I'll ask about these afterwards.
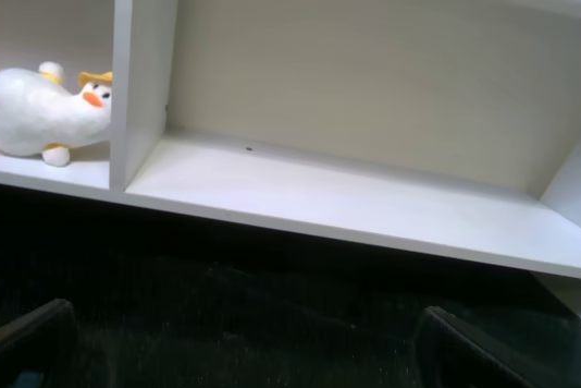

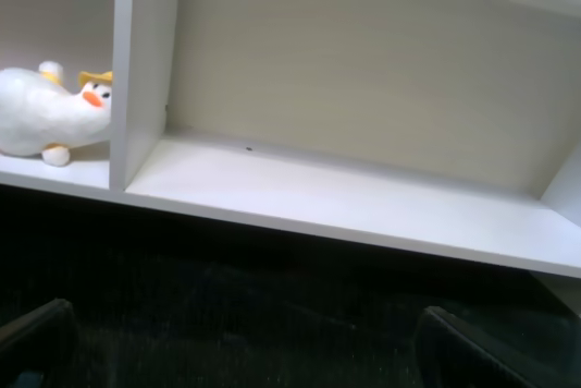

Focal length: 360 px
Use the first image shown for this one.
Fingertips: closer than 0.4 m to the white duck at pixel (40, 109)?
Yes
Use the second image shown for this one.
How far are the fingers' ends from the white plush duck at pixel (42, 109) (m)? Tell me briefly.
0.281 m, roughly.
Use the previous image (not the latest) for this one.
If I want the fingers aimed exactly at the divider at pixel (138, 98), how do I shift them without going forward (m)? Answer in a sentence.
Move the gripper 0.097 m left and 0.006 m up.
